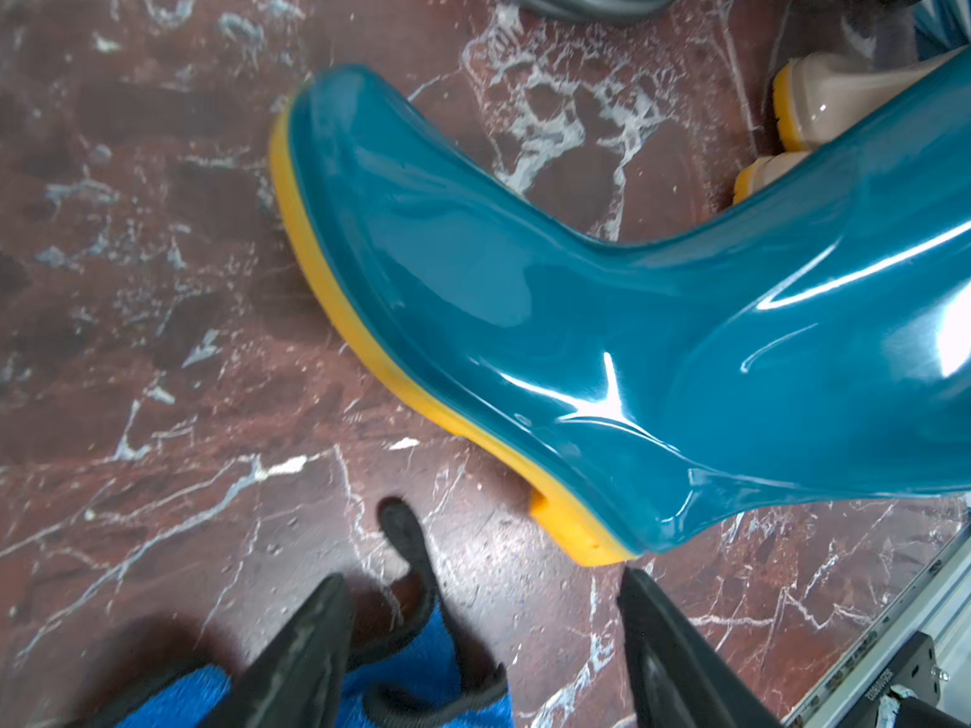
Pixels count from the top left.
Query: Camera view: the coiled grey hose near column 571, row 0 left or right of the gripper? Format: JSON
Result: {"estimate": "right"}
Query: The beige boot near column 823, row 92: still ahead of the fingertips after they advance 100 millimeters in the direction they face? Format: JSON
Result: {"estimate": true}
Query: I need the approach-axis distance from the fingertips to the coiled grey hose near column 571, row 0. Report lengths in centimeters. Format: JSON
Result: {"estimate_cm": 21.9}
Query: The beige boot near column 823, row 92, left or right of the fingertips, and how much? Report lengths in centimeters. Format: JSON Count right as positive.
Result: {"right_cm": 24.6}
